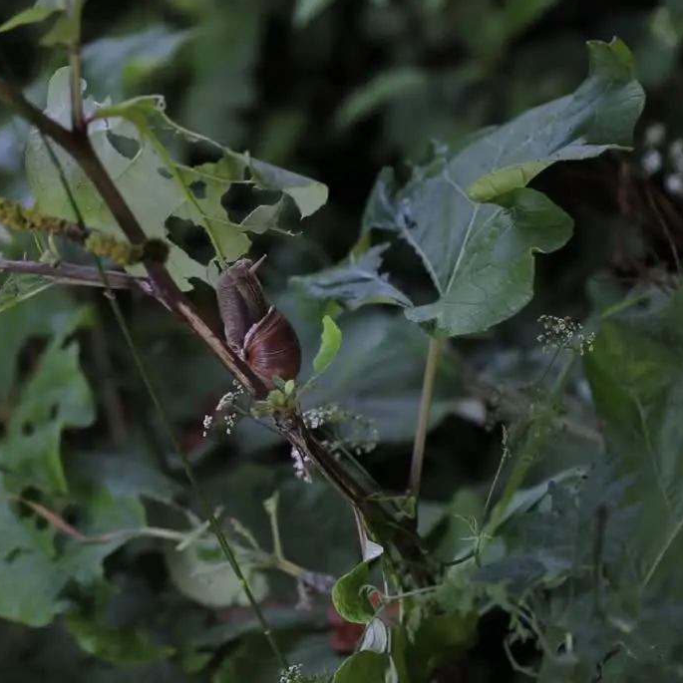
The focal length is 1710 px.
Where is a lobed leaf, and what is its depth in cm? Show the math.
Pixel: (499, 202)
Edges: (407, 315), (629, 52)
Size in pixels = sqrt((629 - 407)**2 + (315 - 52)**2) = 344 px
Actual size ~ 13.0 cm
Depth = focal length * actual size / size in pixels = 1710 * 13.0 / 344 = 64.6 cm
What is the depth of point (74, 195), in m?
0.603
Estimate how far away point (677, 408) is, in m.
0.663
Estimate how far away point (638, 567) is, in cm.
64.8
